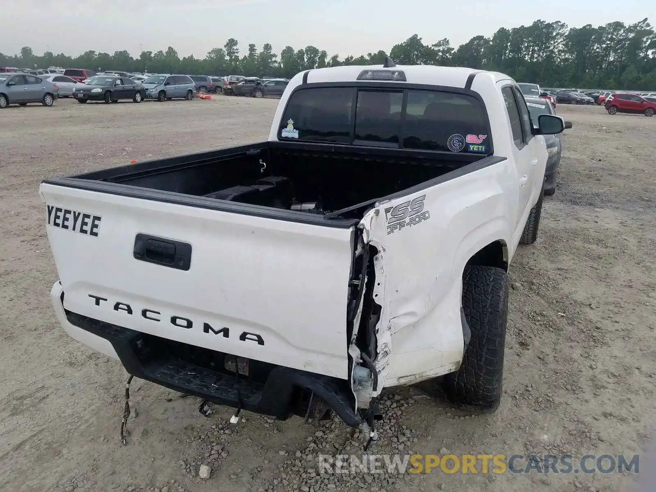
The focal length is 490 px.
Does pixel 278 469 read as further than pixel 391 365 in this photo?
Yes

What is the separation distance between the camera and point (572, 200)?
8.25 metres

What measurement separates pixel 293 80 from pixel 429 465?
3.19 meters

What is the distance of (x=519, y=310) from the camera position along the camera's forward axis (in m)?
4.34

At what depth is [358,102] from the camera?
13.0ft

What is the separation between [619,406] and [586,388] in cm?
22

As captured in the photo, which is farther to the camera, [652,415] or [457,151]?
[457,151]

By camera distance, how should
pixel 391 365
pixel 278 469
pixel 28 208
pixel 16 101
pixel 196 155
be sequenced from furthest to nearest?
pixel 16 101
pixel 28 208
pixel 196 155
pixel 278 469
pixel 391 365

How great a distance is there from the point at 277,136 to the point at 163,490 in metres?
2.89

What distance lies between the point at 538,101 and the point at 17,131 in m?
14.0

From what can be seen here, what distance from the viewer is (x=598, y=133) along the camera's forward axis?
1953 cm

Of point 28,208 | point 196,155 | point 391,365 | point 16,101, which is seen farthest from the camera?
point 16,101

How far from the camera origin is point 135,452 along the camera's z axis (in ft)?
8.79

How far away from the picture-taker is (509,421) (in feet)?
9.75

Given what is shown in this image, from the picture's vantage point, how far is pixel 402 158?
3873 mm

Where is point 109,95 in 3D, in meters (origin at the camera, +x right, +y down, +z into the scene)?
(-11.16, -7.68, 25.27)

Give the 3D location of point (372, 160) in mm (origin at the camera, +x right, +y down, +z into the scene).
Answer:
(360, -689, 3967)

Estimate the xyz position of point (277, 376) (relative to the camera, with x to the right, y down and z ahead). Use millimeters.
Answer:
(-218, 560, 2125)

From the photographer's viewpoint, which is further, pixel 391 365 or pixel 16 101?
pixel 16 101

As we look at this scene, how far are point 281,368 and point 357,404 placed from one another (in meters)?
0.35

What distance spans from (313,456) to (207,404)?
774 millimetres

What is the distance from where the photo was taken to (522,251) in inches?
227

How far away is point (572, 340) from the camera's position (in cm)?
388
